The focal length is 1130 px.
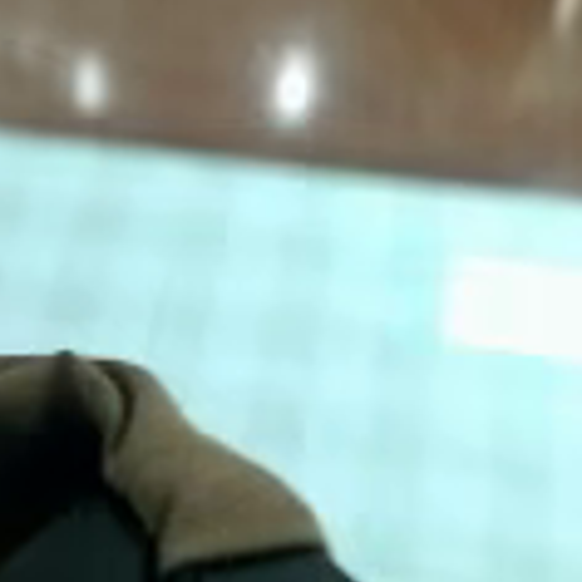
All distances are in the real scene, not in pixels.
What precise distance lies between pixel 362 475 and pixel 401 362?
89 mm

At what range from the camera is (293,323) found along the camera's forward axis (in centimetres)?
78.6

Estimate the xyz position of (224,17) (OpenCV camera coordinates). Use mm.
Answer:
(-55, -229, 938)

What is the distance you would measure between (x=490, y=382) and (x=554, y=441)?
0.06m

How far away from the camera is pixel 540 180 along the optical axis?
2.846 feet

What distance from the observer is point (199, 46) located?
918 millimetres

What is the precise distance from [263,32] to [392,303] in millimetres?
275

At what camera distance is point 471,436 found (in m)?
0.75

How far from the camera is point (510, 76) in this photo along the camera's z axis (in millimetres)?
922

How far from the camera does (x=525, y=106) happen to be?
0.91 metres

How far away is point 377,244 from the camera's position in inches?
32.51

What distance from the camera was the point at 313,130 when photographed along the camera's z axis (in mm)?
879

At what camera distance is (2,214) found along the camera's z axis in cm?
81.8

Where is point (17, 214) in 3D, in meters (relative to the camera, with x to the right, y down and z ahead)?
(-0.202, -0.056, 0.819)

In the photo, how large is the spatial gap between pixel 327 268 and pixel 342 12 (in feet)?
0.84

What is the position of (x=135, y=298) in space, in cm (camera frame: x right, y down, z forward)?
(-10.9, 0.5, 78.9)

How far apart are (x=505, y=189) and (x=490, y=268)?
0.07 m

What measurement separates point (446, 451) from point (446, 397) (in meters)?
0.04
